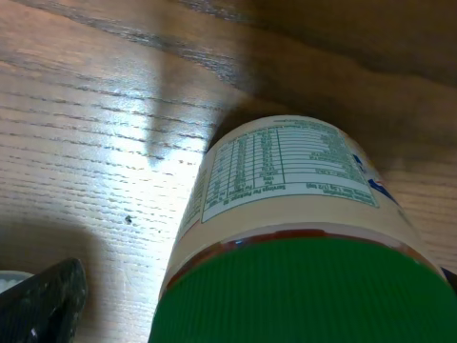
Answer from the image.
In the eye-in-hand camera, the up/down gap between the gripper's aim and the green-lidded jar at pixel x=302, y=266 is 0.032 m up.
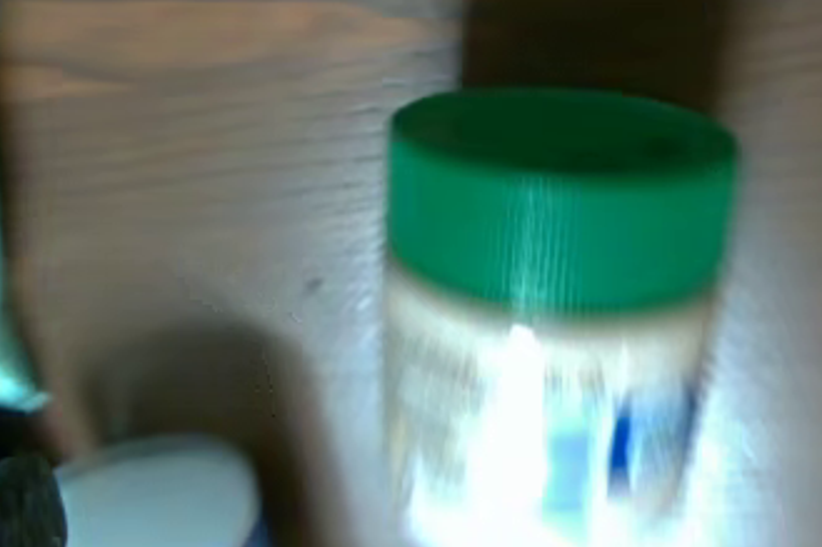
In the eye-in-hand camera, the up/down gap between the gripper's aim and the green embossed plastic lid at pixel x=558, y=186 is 0.027 m up.
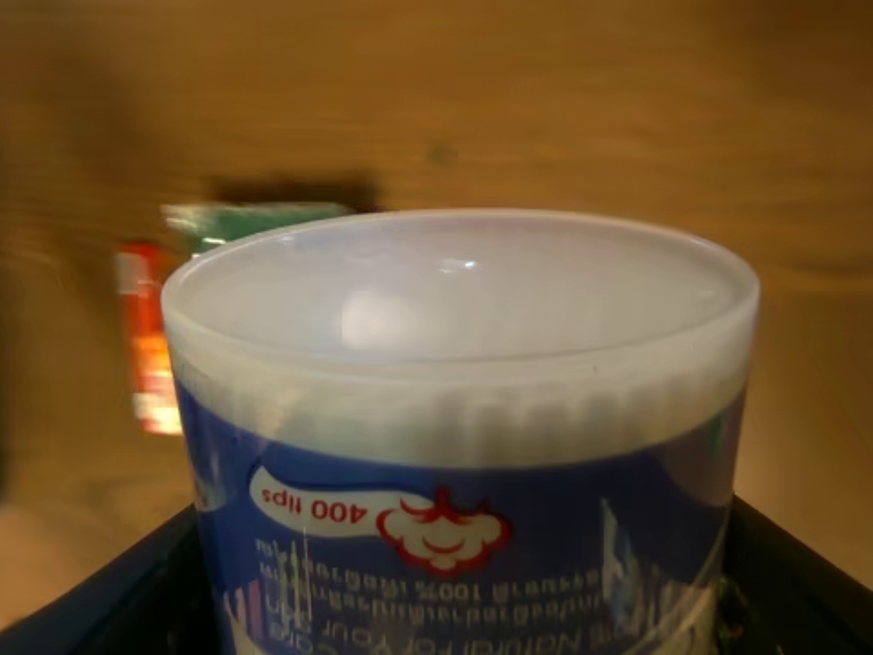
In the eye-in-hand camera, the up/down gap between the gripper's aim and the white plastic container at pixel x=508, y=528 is 0.037 m up.
